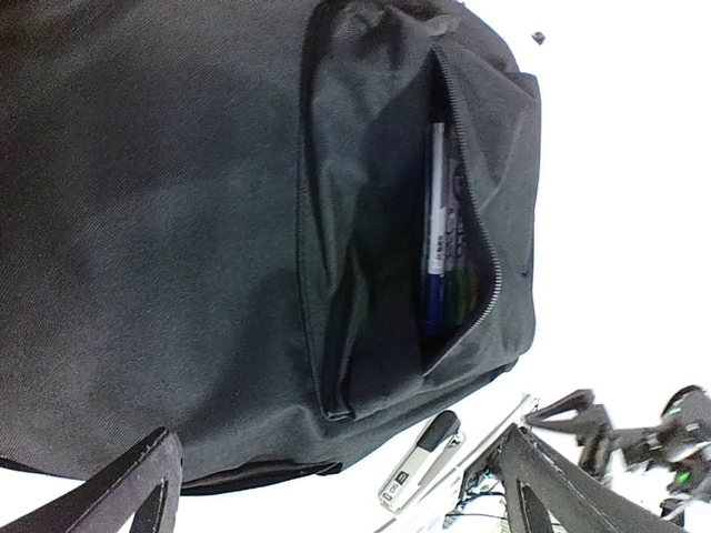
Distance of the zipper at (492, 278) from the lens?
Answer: 160 mm
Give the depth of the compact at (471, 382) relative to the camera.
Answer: No compact in view, so I can't say.
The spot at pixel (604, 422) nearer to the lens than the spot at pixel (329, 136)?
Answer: no
